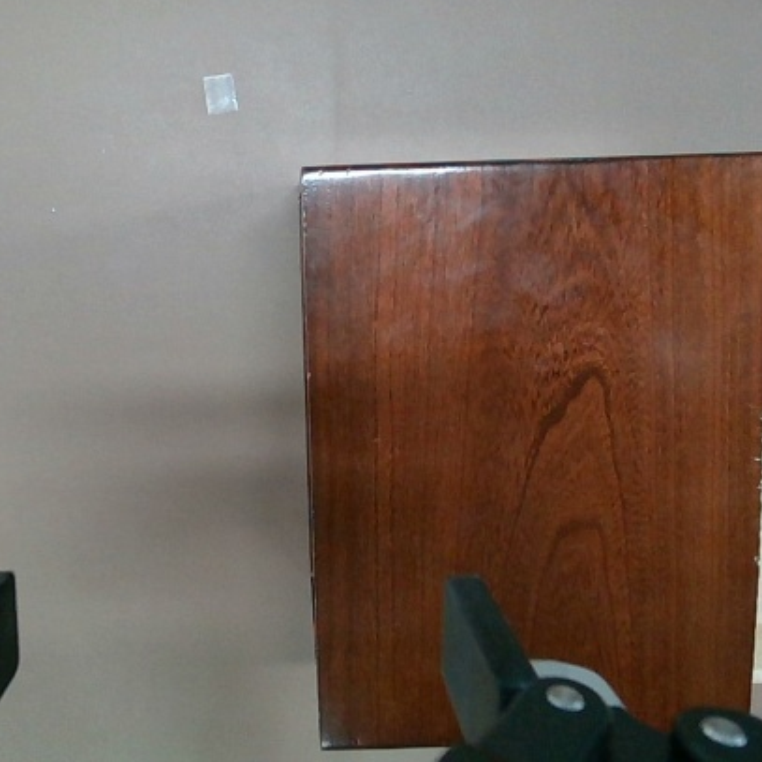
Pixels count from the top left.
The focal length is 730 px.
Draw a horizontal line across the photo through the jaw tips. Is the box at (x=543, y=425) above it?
yes
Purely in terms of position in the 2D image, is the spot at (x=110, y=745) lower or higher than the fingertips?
lower
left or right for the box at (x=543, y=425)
right
